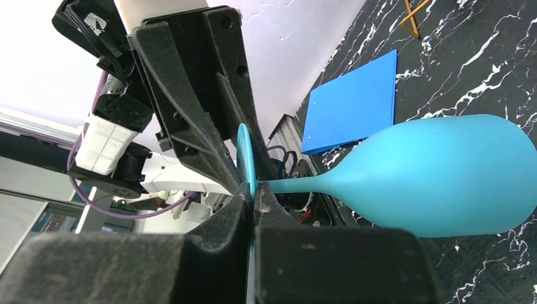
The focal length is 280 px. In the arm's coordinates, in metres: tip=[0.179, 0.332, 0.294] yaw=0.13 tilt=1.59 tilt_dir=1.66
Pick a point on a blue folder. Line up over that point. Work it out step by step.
Blue folder: at (353, 101)
Spot straight below the gripper: (511, 274)
Offset right in the picture ≈ -0.080 m
Offset up in the picture ≈ 0.346 m
Picture right, in the arm's axes = (cos(yaw), sin(yaw)) = (cos(0.13), sin(0.13)) = (0.992, 0.130)
Picture up, in the arm's axes = (-sin(yaw), cos(yaw)) = (-0.130, 0.992)
Move = offset right * picture right + offset up * picture up = -0.080 * (0.992, 0.130) + 0.346 * (-0.130, 0.992) = (-0.124, 0.333) m
New position = tip + move = (0.179, 0.332) + (-0.124, 0.333) = (0.055, 0.665) m
Length of the move = sqrt((-0.124)^2 + 0.333^2) = 0.355 m
Lined up before the move (within 0.02 m)? 0.355 >= 0.02, so no
